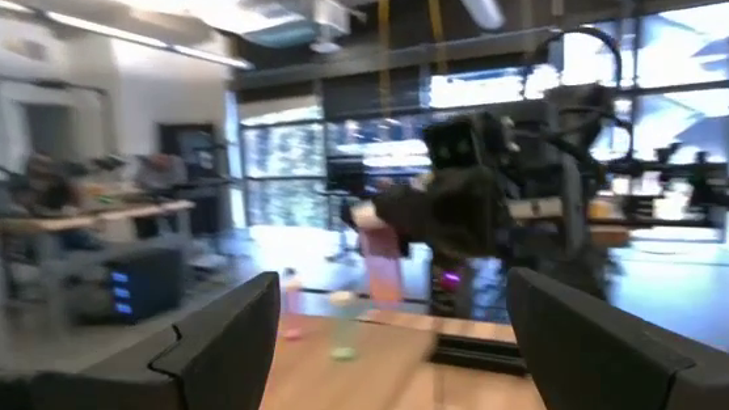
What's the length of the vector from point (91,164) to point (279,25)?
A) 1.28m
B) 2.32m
B
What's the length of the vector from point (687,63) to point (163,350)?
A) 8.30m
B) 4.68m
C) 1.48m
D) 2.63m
B
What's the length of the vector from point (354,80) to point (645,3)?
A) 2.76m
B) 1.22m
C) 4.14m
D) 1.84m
A
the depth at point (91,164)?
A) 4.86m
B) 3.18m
B
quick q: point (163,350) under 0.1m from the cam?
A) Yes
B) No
A
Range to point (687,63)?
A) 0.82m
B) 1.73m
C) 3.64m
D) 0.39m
C
